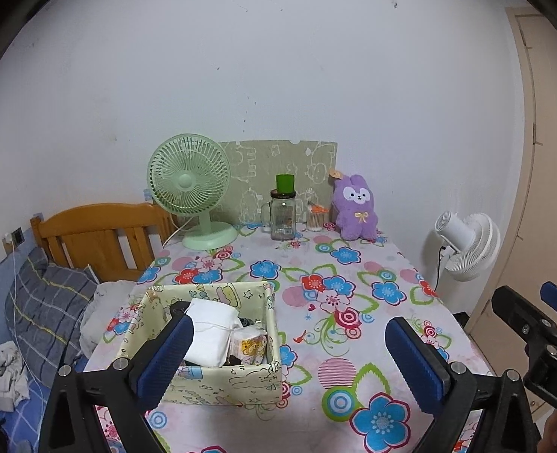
### which of the surface at <246, 62> and the surface at <187, 398> does the camera see from farther away
the surface at <246, 62>

### Calculate the distance from the surface at <288, 196> to the surface at <212, 314>. In millimetres, please.
429 millimetres

### Range to the surface at <290, 291> (millimetres)?
463 millimetres

### distance camera the surface at <288, 196>
In millimetres, please.
637 millimetres

